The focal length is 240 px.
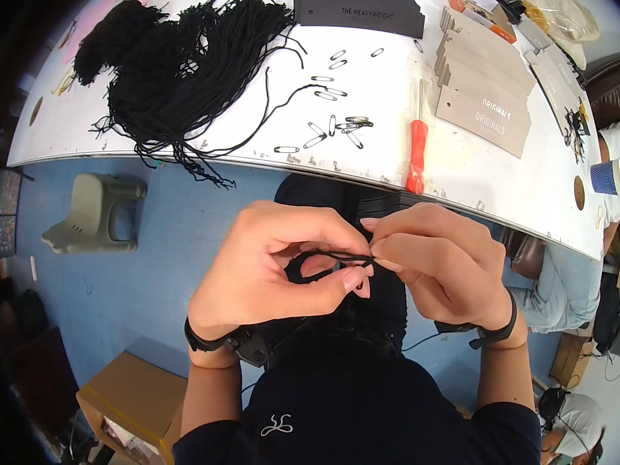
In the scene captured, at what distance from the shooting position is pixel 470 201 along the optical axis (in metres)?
0.181

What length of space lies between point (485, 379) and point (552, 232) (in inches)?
8.78

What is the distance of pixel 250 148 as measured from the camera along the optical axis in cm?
17.0

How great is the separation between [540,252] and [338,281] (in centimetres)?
87.4

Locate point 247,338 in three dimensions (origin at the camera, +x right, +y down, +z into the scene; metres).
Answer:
(-0.066, 0.107, 0.221)

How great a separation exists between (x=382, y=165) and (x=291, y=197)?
1.110ft

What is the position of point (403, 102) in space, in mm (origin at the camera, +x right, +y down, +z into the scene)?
(78, -115, 174)

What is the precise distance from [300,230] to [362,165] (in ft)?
0.288

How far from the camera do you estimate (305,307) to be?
0.405 ft

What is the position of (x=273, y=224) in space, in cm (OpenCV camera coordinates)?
(-1.8, -0.4, 11.8)

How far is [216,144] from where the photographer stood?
168mm

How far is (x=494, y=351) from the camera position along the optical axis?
0.220 meters

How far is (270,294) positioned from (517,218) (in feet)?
0.841

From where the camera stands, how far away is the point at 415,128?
0.560ft

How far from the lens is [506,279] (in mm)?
979

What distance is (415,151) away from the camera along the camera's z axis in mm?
171

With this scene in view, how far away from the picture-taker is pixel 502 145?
17.7 centimetres
